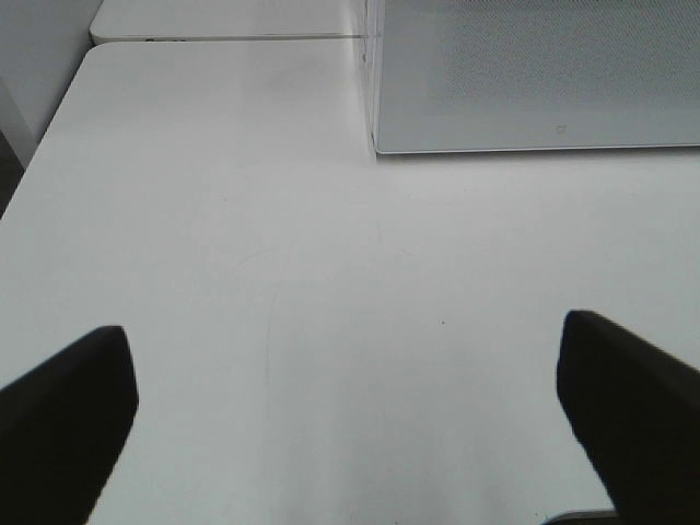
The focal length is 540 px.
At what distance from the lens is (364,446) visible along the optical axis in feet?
1.19

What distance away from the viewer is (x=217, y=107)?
60.8 centimetres

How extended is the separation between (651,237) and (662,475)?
1.466 ft

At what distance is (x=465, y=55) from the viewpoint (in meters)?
0.46

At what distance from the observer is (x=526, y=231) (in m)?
0.48

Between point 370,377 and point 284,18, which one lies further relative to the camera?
point 284,18

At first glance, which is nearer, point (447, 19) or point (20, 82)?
point (447, 19)

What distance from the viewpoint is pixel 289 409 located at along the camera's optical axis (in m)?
0.38

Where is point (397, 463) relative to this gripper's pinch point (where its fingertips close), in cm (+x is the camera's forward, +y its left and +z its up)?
(23.4, -3.2, -11.5)

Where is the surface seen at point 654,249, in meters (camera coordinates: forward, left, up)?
(0.469, -0.264, -0.010)

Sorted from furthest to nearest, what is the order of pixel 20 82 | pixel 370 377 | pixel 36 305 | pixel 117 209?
pixel 20 82 → pixel 117 209 → pixel 36 305 → pixel 370 377

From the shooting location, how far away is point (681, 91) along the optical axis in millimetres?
500

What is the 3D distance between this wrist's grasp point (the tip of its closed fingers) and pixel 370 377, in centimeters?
28.1

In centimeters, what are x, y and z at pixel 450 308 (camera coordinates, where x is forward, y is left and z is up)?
(43.2, -8.2, -5.6)

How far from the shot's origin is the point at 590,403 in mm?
110

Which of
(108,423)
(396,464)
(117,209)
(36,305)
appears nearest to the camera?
(108,423)

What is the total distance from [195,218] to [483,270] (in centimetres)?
26.3

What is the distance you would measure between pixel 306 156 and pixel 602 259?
11.49 inches

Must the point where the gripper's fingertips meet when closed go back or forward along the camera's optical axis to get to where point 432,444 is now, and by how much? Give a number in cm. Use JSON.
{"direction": "forward", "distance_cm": 24.1}

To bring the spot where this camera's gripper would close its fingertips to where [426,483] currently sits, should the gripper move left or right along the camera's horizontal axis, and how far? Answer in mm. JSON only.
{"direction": "right", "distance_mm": 50}

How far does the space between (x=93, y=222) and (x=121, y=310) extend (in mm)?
108

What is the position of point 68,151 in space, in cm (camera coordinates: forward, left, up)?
(56.1, 28.8, 9.0)

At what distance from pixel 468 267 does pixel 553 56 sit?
19.6cm

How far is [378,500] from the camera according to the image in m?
0.34

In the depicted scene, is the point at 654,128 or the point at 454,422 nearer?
the point at 454,422

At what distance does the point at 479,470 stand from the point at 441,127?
30.4cm

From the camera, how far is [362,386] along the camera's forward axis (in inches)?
15.32
